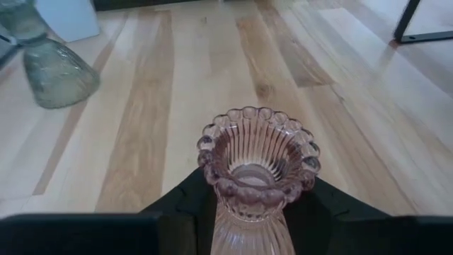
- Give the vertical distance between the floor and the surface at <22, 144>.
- about 0 cm
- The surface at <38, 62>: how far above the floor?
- about 4 cm
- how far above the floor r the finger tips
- about 5 cm
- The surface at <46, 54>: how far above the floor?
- about 5 cm
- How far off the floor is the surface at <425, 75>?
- about 0 cm
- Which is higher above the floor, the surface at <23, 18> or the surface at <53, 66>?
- the surface at <23, 18>
